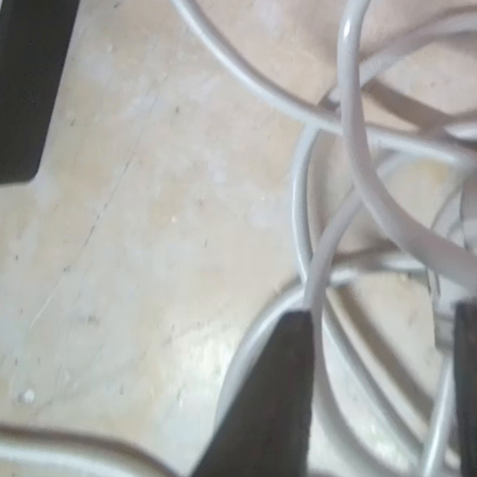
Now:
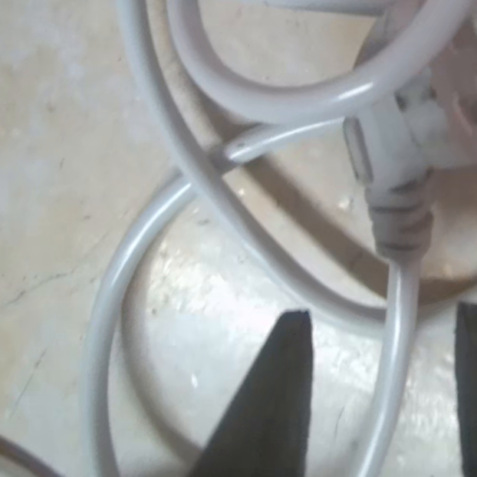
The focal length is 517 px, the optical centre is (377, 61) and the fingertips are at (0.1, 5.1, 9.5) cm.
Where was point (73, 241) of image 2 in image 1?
[210, 300]
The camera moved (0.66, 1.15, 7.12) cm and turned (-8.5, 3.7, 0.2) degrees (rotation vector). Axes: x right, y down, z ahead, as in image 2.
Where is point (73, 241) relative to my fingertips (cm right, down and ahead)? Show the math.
In image 1: (210, 300)
Lens distortion: small
Without the rotation = (210, 300) rotated by (8.5, -3.7, -0.2) degrees = (183, 217)
Disparity in x = 183 - 73 = 110 px
Pixels from centre = 183 - 377 = -194 px
Depth = (focal length * move right - pixels from centre * move ahead) / disparity = (517 * 0.66 - (-194) * 7.12) / 110 = (341.22 - (-1381.28)) / 110 = 1722.5 / 110 = 15.7 cm
Right of the camera: about -9.3 cm
Down from the camera: about 5.1 cm
Offset = (right, down, depth) - fingertips = (-9.3, 5.1, 15.7) - (0.1, 5.1, 9.5) = (-9.4, 0.0, 6.2) cm
Between the fingers? no
